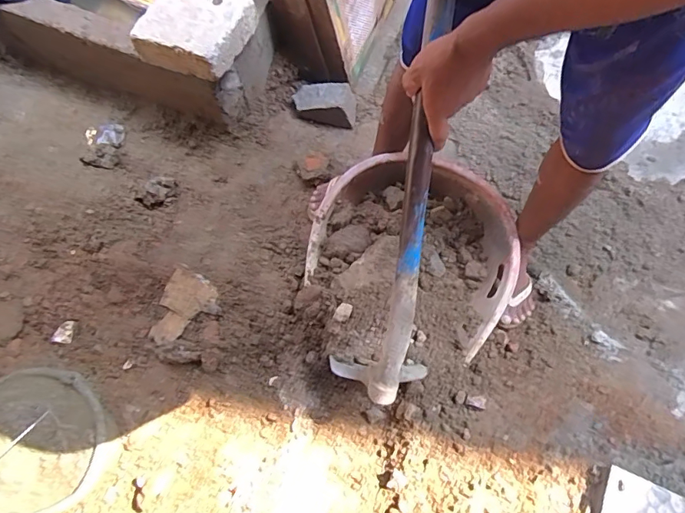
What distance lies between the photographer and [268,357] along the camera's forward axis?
0.95m

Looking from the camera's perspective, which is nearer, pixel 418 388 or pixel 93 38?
pixel 418 388

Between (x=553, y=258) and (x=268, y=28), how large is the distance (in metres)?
0.93

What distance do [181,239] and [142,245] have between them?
0.288ft

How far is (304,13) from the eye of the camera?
1.15 meters

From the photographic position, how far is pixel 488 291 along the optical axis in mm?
1067

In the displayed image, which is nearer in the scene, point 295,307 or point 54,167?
point 295,307

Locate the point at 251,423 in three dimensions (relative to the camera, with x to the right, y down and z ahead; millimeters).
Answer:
(-176, 322, 899)

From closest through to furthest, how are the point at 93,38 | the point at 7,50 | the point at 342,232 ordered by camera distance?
1. the point at 342,232
2. the point at 93,38
3. the point at 7,50

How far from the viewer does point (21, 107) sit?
1.32 m

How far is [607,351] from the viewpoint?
3.403 feet

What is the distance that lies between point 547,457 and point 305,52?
3.662 feet

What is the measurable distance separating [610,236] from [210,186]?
101.2 centimetres

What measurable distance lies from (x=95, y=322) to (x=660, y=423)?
1.20 meters

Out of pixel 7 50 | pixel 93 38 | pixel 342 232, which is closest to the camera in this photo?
pixel 342 232

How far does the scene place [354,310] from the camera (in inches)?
34.39

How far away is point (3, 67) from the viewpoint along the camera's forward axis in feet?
4.48

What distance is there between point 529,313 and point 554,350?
100 millimetres

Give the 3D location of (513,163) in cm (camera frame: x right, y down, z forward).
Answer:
(45.1, -24.4, 123.1)

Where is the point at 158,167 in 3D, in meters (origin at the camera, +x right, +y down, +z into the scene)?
(-0.487, -0.237, 1.234)

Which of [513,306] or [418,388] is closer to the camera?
[418,388]

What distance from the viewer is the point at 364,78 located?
4.567 ft

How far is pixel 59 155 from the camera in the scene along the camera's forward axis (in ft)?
4.08
